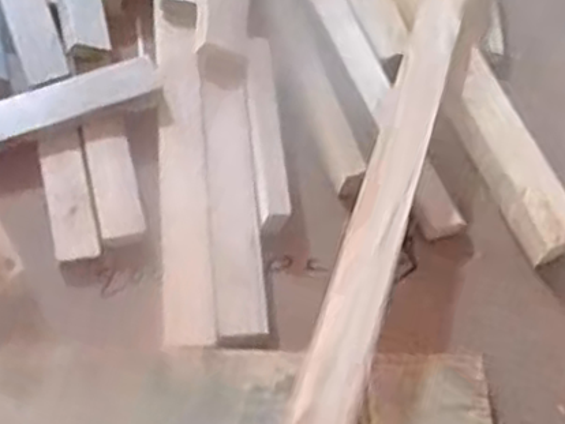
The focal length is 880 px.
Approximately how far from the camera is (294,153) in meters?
0.671

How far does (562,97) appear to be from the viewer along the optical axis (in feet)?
2.521

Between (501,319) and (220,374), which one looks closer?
(220,374)

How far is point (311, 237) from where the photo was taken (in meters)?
0.645

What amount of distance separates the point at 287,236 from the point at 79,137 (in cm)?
17.5

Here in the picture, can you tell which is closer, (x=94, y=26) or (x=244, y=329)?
(x=244, y=329)

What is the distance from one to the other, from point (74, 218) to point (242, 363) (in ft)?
0.530

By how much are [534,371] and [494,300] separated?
0.056 meters

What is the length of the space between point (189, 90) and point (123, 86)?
52 mm

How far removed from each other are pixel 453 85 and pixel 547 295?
17.5 centimetres

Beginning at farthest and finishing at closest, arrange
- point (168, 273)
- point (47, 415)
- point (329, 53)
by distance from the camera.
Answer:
point (329, 53)
point (168, 273)
point (47, 415)

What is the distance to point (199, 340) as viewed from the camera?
0.612 metres

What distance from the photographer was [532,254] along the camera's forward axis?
67.4 cm

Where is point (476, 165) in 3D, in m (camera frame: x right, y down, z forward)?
(0.149, -0.037, 0.697)

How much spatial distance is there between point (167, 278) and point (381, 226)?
0.511 feet

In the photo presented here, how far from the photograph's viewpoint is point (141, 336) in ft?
2.003

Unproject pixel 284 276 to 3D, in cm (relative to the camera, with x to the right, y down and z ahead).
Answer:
(0.1, 4.5, 63.5)

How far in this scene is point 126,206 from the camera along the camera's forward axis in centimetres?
65.1

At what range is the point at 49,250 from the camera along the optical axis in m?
0.626

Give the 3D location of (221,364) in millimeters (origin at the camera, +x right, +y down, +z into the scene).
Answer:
(-42, 103, 604)

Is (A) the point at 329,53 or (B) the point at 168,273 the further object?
(A) the point at 329,53

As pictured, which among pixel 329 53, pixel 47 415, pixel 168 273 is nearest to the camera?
pixel 47 415

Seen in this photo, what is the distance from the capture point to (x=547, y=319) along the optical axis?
670 mm
